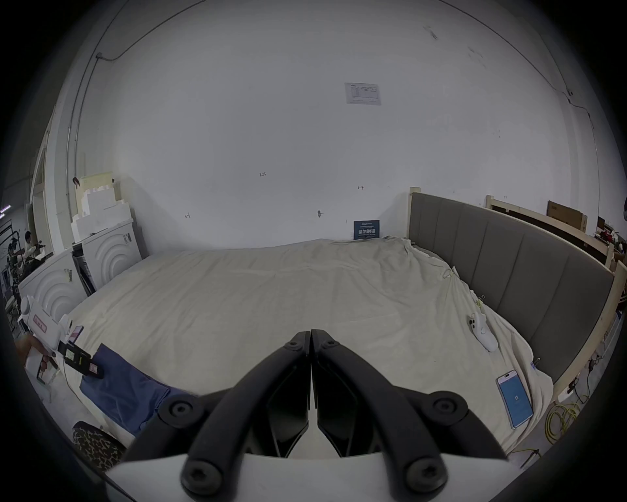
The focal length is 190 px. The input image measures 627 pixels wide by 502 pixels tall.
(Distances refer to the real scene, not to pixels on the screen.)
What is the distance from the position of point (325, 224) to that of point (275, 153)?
0.551 meters

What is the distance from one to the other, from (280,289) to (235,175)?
2.749 ft

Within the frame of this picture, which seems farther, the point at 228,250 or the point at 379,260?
the point at 228,250

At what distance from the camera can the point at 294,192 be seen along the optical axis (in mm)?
1117

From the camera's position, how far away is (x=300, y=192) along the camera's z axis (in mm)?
1117

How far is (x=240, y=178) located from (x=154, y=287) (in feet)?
2.694

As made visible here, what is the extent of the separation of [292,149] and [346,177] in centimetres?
37.4

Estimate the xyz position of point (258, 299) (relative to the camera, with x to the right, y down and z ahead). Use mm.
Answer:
(-195, 170, 621)

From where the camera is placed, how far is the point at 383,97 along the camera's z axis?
2.839ft

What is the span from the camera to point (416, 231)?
0.958m

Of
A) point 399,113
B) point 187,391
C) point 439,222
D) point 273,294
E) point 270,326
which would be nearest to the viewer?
point 187,391

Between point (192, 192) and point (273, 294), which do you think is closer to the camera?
point (273, 294)

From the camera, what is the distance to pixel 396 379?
12.37 inches

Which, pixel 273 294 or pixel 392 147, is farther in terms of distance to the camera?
pixel 392 147

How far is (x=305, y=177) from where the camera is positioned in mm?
1082

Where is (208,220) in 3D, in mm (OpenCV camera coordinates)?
(-754, -219, 1179)

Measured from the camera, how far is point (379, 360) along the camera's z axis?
1.211ft

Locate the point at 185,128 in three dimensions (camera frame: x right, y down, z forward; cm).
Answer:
(-92.1, -87.8, 92.3)

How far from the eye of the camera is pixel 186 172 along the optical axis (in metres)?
1.048

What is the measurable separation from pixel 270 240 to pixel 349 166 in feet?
2.296

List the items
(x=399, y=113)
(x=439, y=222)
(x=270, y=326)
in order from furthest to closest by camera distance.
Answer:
(x=399, y=113) > (x=439, y=222) > (x=270, y=326)

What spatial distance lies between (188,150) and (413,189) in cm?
154.6

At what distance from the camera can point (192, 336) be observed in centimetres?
44.7
